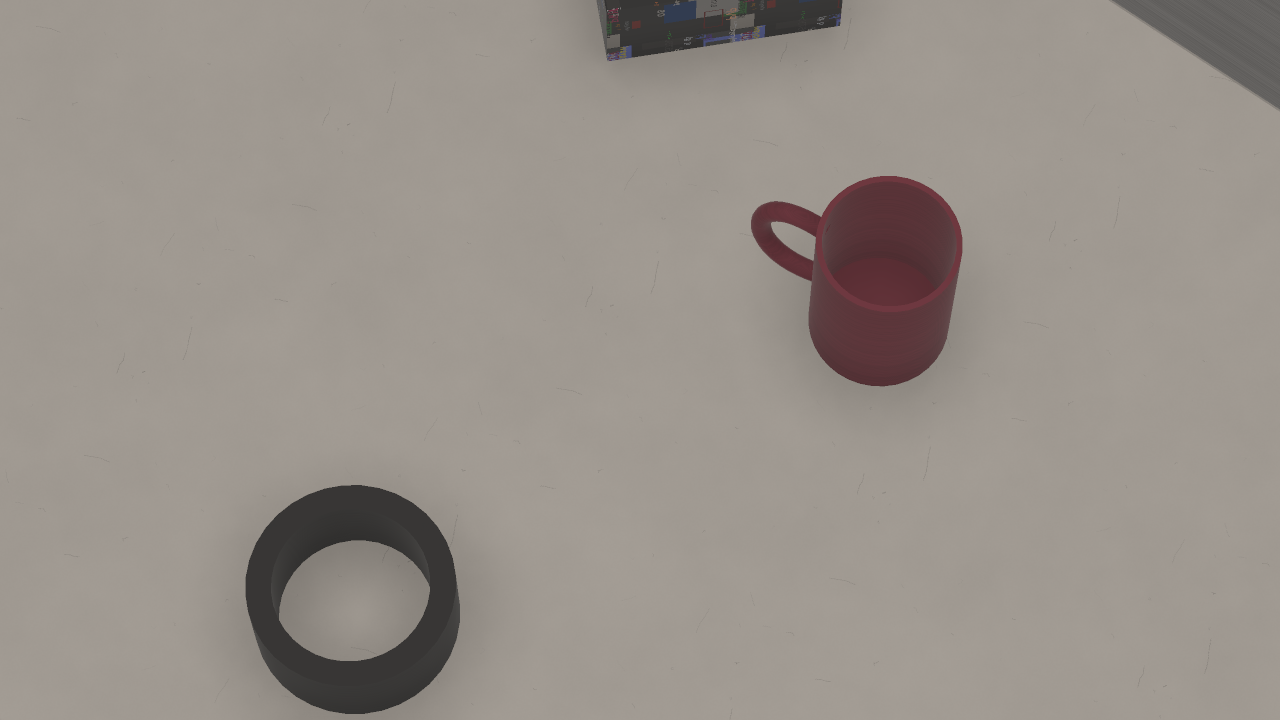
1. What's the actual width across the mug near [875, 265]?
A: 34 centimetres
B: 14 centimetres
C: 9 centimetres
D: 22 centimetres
C
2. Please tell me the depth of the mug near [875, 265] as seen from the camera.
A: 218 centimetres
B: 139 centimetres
A
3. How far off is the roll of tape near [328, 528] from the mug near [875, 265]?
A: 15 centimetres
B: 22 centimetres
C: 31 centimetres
C
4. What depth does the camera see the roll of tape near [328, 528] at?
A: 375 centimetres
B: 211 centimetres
B
